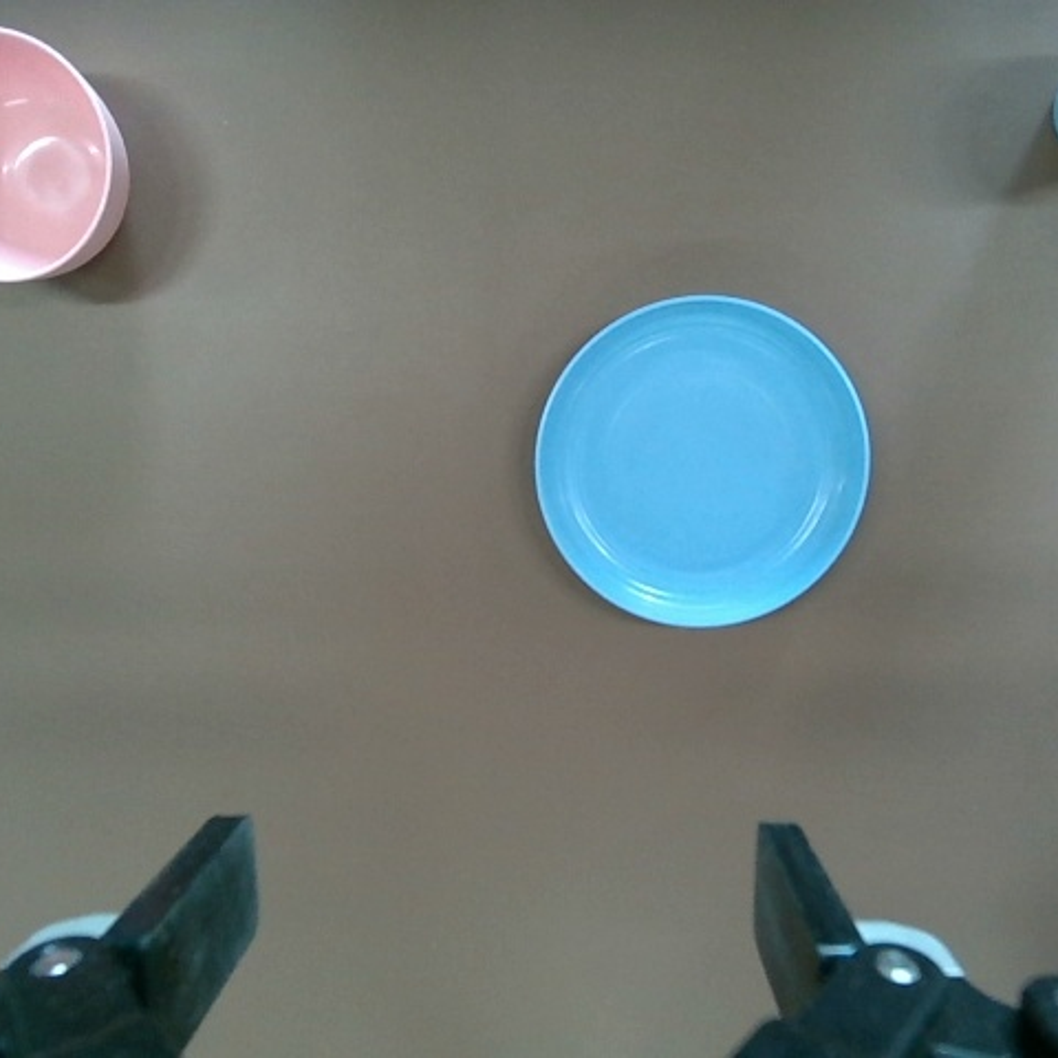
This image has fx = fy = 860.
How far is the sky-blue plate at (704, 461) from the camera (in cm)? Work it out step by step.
Physical span ≈ 20.3 cm
Opposite edges: (534, 461), (871, 461)
Span in pixels = 871 - 534 = 337 px
Distance = focal length * physical span / span in pixels = 860 * 20.3 / 337 = 51.8 cm
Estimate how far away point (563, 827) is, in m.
0.57
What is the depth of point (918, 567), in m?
0.53
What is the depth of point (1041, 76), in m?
0.49
